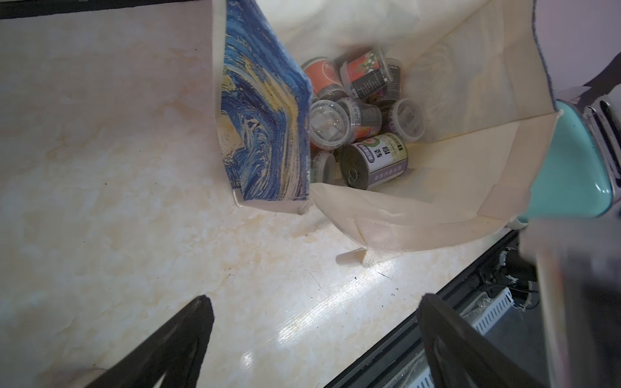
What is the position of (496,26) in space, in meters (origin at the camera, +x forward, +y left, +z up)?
(0.264, -0.226, 0.183)

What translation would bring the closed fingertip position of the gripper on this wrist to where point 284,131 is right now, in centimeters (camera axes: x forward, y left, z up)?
(7.8, 2.2, 9.2)

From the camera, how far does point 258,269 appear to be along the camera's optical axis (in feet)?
1.21

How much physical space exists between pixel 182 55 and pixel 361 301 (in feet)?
1.76

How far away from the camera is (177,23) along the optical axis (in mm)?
396

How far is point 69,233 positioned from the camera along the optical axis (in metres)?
0.30

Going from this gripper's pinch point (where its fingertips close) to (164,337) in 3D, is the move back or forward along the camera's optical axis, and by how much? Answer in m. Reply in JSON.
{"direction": "back", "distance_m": 0.026}

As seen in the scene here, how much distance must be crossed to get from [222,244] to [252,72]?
0.892 ft

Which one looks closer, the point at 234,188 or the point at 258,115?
the point at 258,115

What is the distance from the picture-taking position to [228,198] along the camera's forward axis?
1.222ft

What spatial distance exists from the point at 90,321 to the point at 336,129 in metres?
0.42

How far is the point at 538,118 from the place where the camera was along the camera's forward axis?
0.24m

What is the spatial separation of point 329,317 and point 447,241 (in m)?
0.28

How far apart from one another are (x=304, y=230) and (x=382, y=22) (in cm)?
33.3

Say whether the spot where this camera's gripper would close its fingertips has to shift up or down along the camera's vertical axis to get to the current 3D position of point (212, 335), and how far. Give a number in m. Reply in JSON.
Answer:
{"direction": "down", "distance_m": 0.164}

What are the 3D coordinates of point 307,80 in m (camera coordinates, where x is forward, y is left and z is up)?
(0.124, 0.003, 0.057)

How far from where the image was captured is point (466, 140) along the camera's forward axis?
0.32 meters

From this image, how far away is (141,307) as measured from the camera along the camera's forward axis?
0.31 meters

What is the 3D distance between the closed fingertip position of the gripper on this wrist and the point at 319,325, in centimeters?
33.8

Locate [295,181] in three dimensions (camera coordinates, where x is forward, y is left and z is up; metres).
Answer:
(0.139, 0.011, 0.003)

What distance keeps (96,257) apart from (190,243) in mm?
119

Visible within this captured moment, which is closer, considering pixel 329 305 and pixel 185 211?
pixel 185 211

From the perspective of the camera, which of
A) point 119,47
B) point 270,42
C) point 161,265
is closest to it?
point 270,42

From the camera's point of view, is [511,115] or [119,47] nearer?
[511,115]

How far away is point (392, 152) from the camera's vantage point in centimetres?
33.5

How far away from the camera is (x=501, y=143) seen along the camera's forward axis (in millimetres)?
267

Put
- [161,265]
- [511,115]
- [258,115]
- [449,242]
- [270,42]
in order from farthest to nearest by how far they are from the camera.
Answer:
[161,265] → [511,115] → [258,115] → [449,242] → [270,42]
